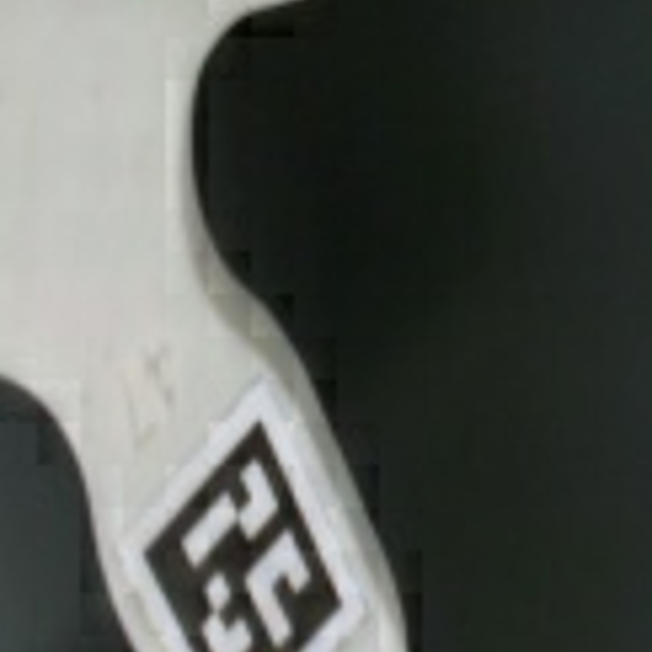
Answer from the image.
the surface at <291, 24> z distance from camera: 0.144 m.
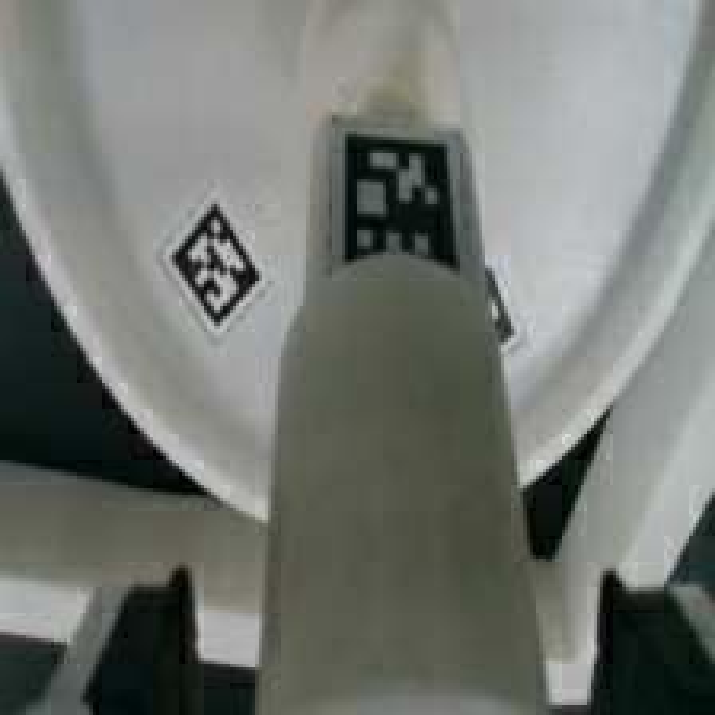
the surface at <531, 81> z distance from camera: 0.144 m.
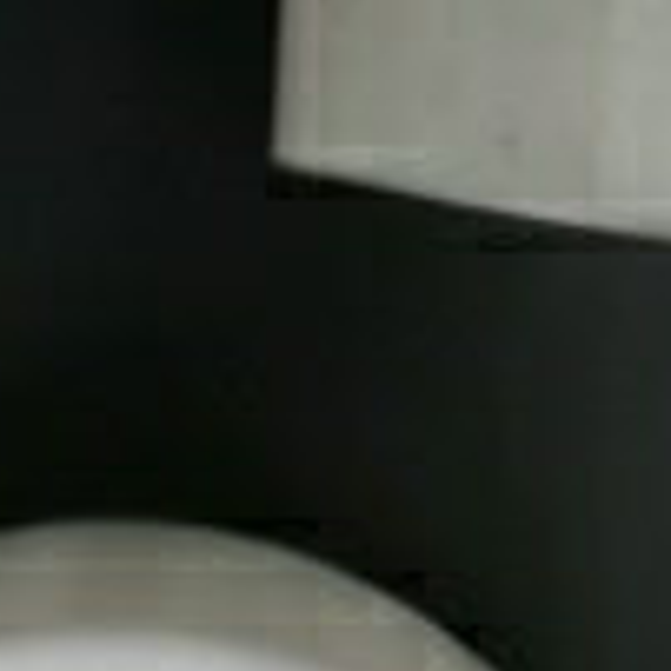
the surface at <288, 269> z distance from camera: 0.119 m.
